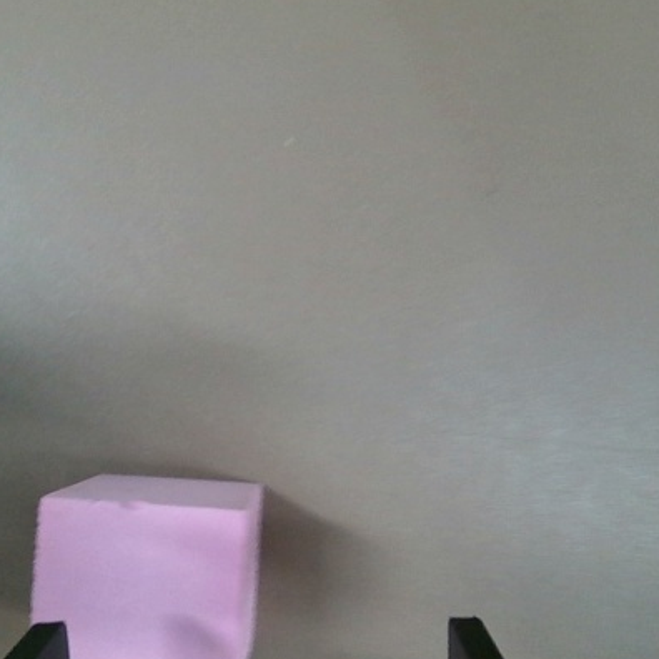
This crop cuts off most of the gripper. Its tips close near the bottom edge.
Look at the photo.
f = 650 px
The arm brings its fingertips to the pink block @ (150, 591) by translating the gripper 3.3 cm to the left, 0.0 cm up and 2.2 cm forward.
